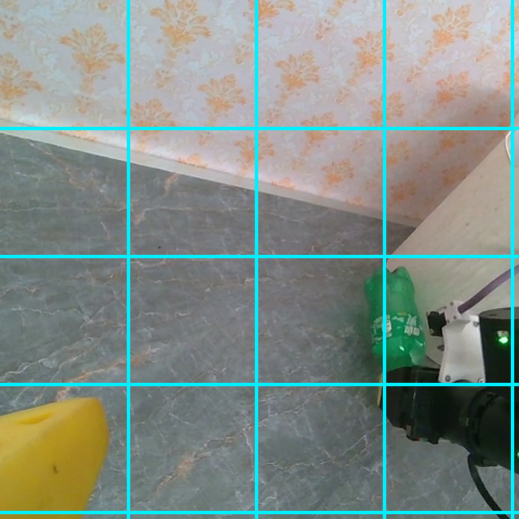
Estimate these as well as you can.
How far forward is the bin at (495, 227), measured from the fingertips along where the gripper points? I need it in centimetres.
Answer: 35.5
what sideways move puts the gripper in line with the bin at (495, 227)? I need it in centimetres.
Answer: 19.5 right
